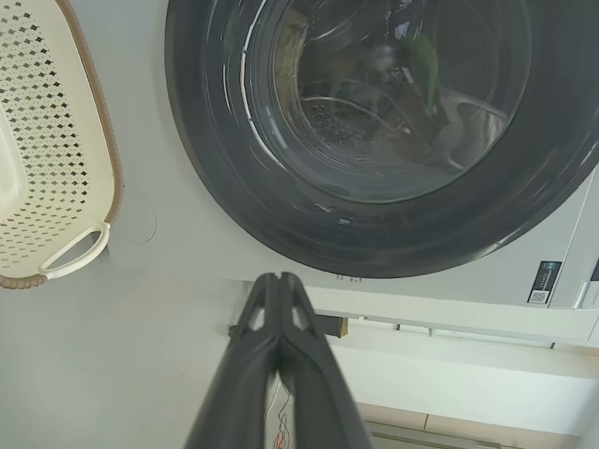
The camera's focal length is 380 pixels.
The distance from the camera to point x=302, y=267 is 21.5 inches.
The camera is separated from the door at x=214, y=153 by 17.9 inches.
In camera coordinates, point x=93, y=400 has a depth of 27.1 inches.
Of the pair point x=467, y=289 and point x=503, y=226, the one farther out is point x=467, y=289.
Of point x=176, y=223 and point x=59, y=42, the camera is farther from point x=176, y=223.
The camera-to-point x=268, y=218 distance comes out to 19.0 inches.
